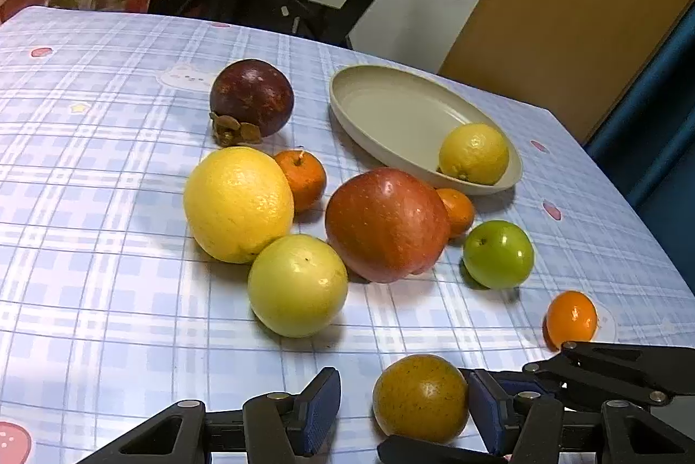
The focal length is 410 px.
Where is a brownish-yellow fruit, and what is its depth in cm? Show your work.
Pixel: (421, 398)
Endpoints: (415, 439), (428, 354)
Apparent size = √((428 − 415)² + (439 − 354)²) = 86 px
Real size ≈ 3.4 cm
Distance from the camera = focal length × real size ÷ apparent size = 410 × 3.4 ÷ 86 = 16.2 cm
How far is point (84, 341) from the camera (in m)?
0.139
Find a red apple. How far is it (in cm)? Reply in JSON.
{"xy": [386, 226], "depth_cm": 19.9}
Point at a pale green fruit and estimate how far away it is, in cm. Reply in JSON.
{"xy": [297, 285], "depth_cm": 16.3}
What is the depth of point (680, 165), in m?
0.533
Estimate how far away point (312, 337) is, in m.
0.196
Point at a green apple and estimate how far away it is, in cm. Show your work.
Pixel: (498, 254)
Endpoints: (498, 220), (498, 290)
Apparent size = 290 − 220 = 70 px
Real size ≈ 4.5 cm
Distance from the camera = focal length × real size ÷ apparent size = 410 × 4.5 ÷ 70 = 26.4 cm
